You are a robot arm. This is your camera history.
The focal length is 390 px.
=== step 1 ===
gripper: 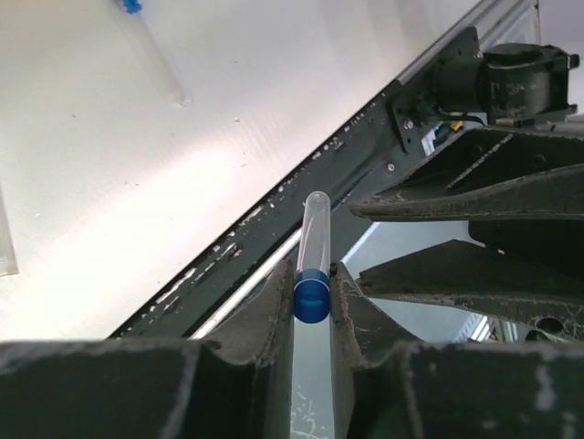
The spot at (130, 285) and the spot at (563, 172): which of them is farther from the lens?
the spot at (130, 285)
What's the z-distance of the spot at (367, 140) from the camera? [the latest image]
approx. 427 millimetres
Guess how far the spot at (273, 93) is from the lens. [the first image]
approx. 343 millimetres
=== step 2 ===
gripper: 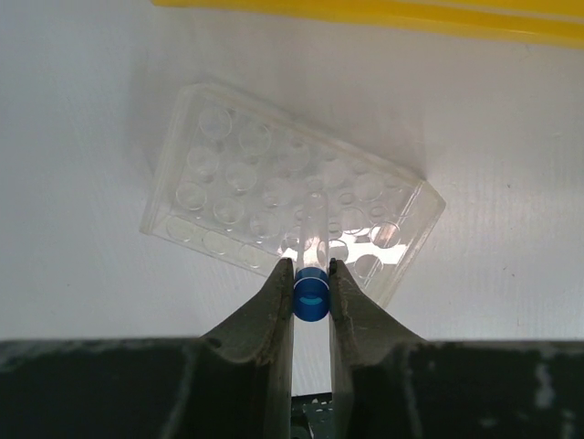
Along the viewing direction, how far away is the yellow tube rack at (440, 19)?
approx. 171 millimetres
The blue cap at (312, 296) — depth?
approx. 135 millimetres
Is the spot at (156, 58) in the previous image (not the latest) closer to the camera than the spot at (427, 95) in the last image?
no
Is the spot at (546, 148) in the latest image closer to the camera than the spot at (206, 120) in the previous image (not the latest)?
yes
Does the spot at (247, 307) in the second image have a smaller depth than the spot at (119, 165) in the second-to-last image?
yes
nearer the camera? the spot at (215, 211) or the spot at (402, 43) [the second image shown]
the spot at (402, 43)
